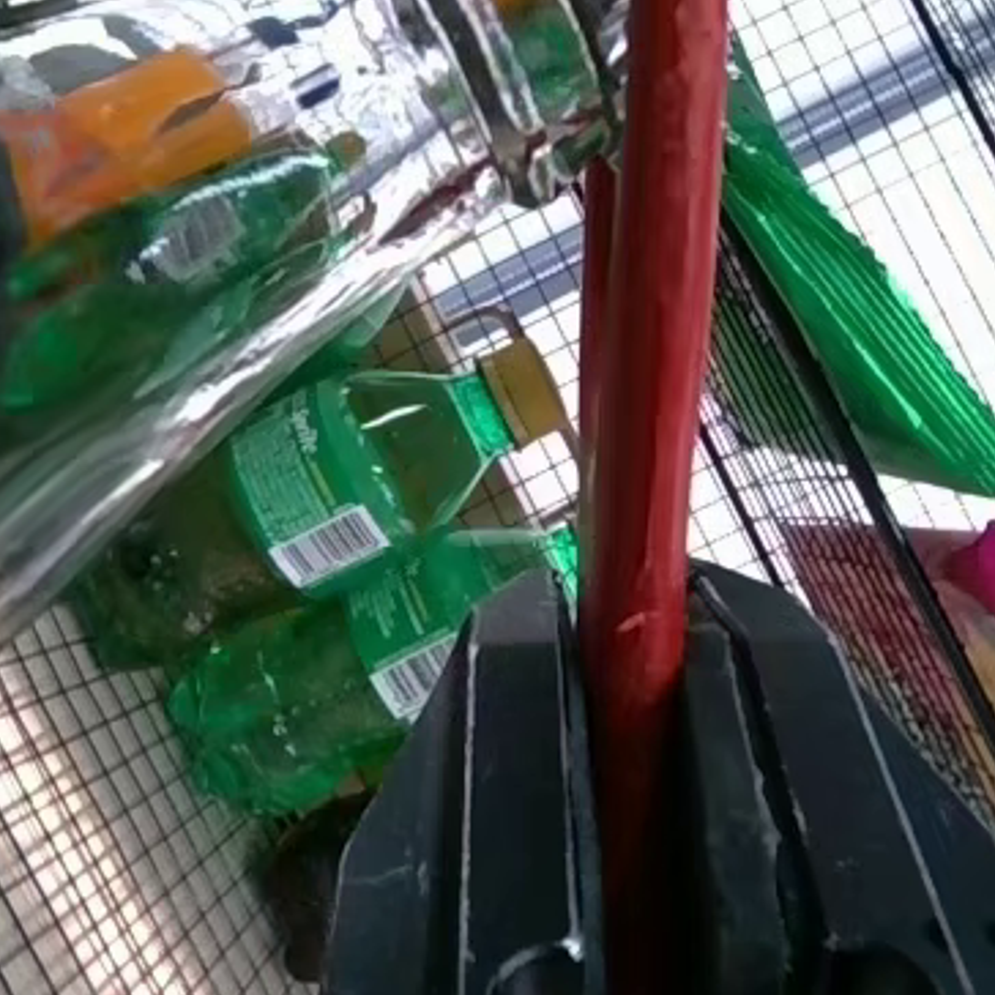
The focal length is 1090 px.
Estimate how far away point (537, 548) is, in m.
0.34
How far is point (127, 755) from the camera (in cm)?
30.5
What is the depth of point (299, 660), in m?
0.34
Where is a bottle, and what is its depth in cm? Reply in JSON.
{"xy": [345, 468], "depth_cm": 31.3}
